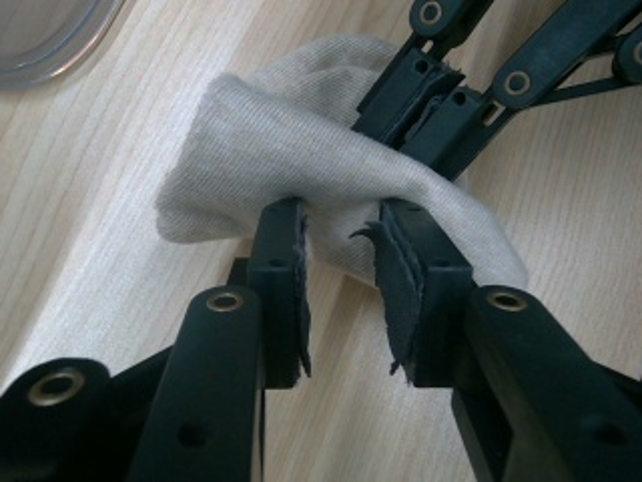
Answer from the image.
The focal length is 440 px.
How far does the beige sock at <307, 159> sit from the spot at <119, 215>?
a. 3.4 inches
b. 6.4 inches
Answer: a
depth of the spot at <634, 262>
a. 12.0 inches
b. 5.6 inches
c. 2.6 inches
Answer: b
How far is the spot at <618, 125> from the spot at <287, 185>?
a. 5.2 inches
b. 7.5 inches
Answer: a
I want to know how far the beige sock at <307, 159> is from the camera.
a. 1.2 inches
b. 3.2 inches
c. 1.9 inches
d. 0.7 inches
Answer: b
Which one's further back, the spot at <616, 362> or the spot at <287, 185>?
a. the spot at <616, 362>
b. the spot at <287, 185>
Answer: a
i need the depth for the spot at <119, 215>
a. 2.5 inches
b. 5.5 inches
Answer: b
the depth at the spot at <518, 185>?
a. 1.2 inches
b. 5.8 inches
c. 2.6 inches
d. 0.6 inches
Answer: b
Camera-to-spot at <165, 133> range?
a. 22.2 inches
b. 5.8 inches
c. 11.3 inches
d. 43.4 inches
Answer: b
